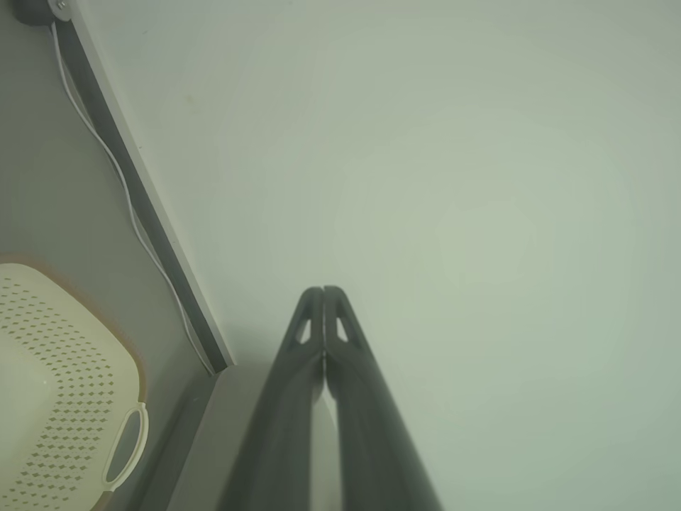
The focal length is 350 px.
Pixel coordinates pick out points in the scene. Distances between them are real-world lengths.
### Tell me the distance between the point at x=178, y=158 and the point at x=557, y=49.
73.9 centimeters.

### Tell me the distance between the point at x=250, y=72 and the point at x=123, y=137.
29.5 centimeters.

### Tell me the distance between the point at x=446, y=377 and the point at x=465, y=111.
69.0 centimeters.

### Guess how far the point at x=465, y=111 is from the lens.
64.9 centimeters.

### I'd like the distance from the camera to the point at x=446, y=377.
95.9 centimeters.

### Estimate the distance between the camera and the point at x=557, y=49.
59.4 centimeters.

